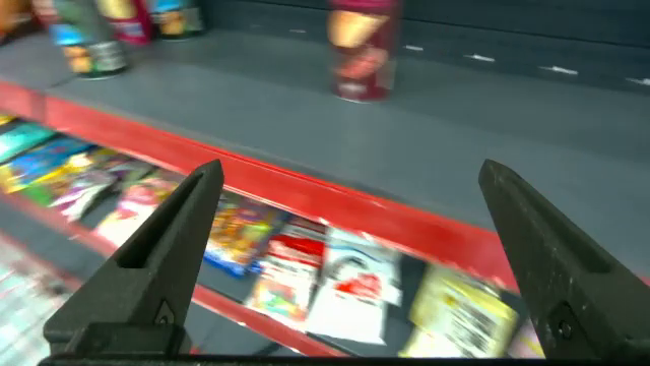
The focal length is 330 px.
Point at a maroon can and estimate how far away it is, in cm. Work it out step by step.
Pixel: (364, 19)
Edges: (335, 50), (393, 50)
Span in pixels = 393 - 335 = 58 px
True span ≈ 6.3 cm
Depth = focal length × true span / span in pixels = 330 × 6.3 / 58 = 35.8 cm
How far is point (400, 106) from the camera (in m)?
0.40
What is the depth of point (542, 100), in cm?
40.8
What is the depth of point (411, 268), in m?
0.71
